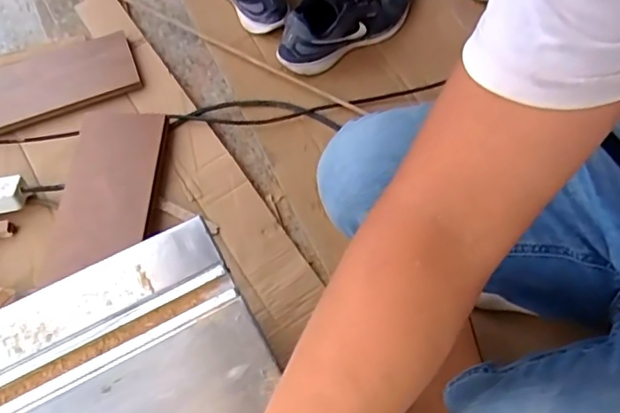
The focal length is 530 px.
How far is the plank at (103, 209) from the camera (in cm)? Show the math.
Edges: (99, 111), (53, 283)
Real span ≈ 27.6 cm
Span in pixels = sqrt((99 - 53)^2 + (283 - 111)^2) = 178 px
Depth = focal length * real span / span in pixels = 530 * 27.6 / 178 = 82.2 cm
